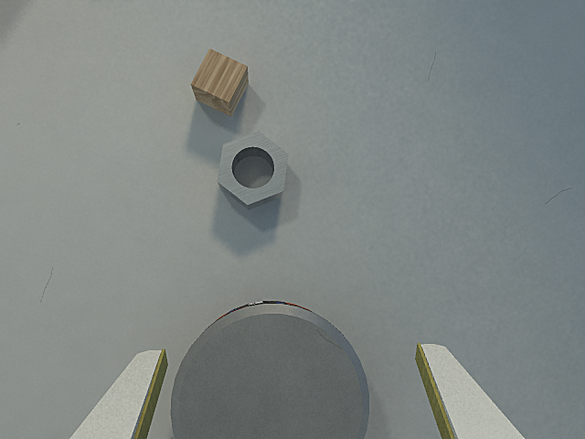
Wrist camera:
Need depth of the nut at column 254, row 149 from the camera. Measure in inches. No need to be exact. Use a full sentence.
From where the picture was taken, the nut at column 254, row 149 is about 9 inches away.
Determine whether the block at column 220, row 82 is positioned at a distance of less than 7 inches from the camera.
no
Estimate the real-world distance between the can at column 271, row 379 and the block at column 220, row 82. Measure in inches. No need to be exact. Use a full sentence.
The real-world distance between the can at column 271, row 379 and the block at column 220, row 82 is approximately 5 inches.
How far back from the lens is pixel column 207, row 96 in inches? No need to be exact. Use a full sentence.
The distance from the camera to pixel column 207, row 96 is 9 inches.
